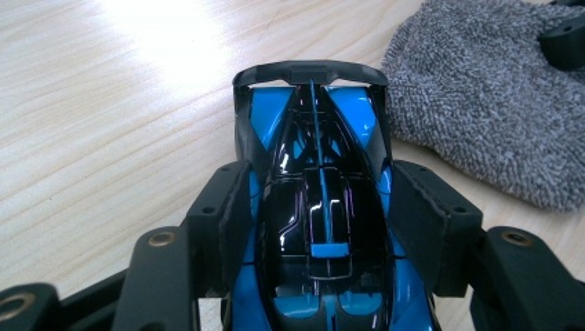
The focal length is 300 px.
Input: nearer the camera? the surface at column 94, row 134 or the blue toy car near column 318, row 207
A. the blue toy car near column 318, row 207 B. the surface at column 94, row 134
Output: A.
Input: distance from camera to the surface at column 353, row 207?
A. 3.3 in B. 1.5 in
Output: A.
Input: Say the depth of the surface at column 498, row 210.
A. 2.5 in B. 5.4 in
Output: B.
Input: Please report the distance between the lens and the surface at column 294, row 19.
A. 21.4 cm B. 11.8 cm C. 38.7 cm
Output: A.
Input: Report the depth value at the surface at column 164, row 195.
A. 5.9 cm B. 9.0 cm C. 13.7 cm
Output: C.
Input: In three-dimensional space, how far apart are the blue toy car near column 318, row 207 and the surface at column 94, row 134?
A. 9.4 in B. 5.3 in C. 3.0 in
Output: B.
